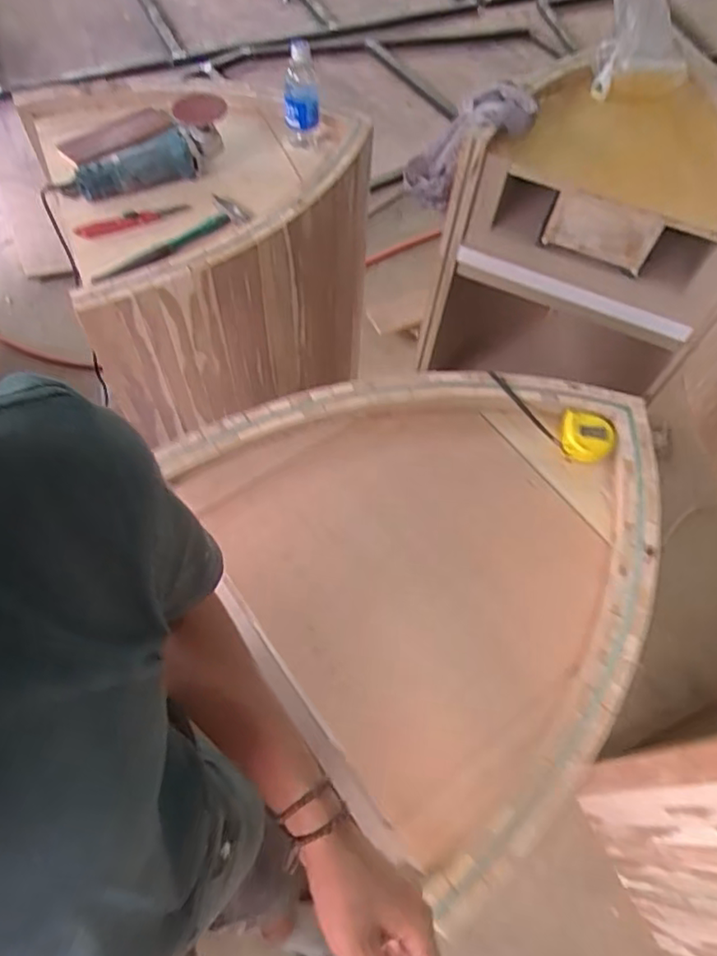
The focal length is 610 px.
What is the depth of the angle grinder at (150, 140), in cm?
112.3
